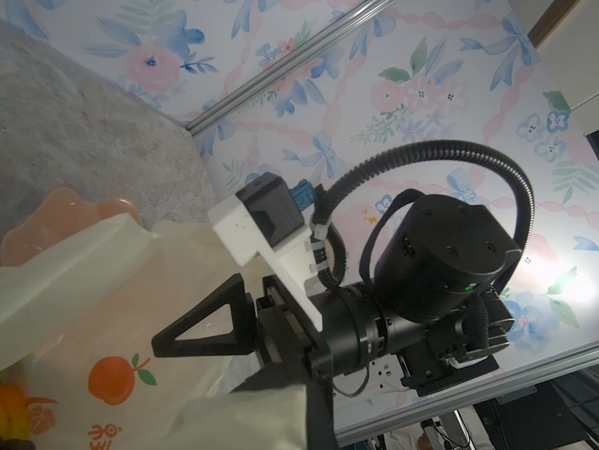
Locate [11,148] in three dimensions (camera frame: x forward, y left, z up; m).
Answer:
(0.389, 0.389, 0.096)

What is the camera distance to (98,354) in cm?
26.7

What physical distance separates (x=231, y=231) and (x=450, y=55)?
2.870 feet

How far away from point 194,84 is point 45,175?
48.9 cm

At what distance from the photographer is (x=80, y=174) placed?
18.44 inches

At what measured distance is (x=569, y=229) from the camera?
66.6cm

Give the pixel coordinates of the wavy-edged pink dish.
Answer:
(60, 215)

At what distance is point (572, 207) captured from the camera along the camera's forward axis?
66.4 cm

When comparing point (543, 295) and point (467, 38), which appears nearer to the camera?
point (543, 295)

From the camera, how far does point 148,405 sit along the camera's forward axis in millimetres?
262

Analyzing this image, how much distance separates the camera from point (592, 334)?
659mm

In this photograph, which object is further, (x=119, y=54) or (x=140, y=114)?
(x=140, y=114)

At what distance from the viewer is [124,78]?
2.233 feet

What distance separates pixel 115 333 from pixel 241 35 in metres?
0.714

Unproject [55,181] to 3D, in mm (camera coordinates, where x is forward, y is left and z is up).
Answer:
(423, 363, 60)

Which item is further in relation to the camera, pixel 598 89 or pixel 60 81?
pixel 598 89

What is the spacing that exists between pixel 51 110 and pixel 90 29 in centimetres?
19.6

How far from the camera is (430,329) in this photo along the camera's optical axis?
0.683 feet
